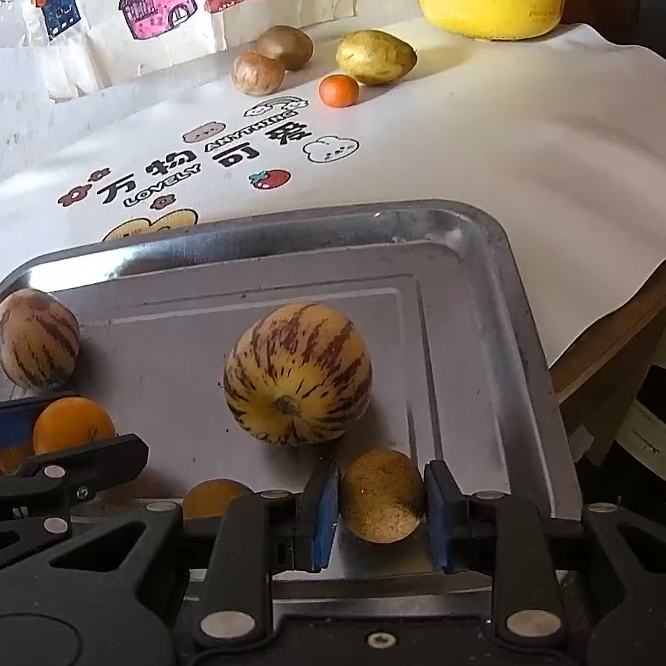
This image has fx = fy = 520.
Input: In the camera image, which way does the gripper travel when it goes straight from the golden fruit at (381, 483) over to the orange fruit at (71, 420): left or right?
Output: left
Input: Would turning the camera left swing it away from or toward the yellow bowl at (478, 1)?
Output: away from
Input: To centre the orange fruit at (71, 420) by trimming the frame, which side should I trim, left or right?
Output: right
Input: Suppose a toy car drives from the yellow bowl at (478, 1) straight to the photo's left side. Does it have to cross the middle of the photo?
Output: yes
